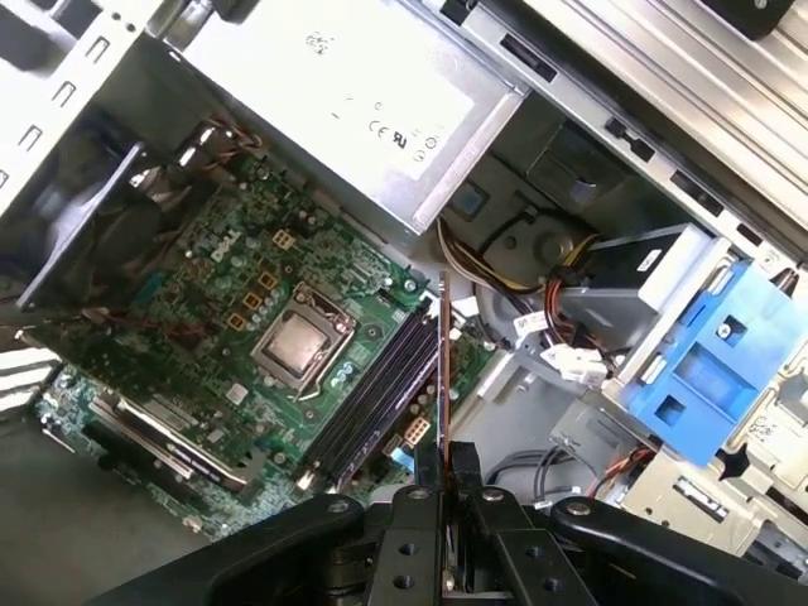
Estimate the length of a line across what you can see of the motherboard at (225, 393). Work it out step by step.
Real size ~ 24.2 cm
Opposite edges: (153, 493), (349, 224)
Size in pixels = sqrt((349 - 153)**2 + (493 - 224)**2) = 333 px
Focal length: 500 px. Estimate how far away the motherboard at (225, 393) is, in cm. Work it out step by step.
Distance = focal length * real size / size in pixels = 500 * 24.2 / 333 = 36.3 cm
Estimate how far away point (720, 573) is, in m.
0.083
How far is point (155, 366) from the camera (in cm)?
34.3
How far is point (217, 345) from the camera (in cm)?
35.8
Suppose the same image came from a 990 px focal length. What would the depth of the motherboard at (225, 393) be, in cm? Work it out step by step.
Distance = focal length * real size / size in pixels = 990 * 24.2 / 333 = 71.9 cm
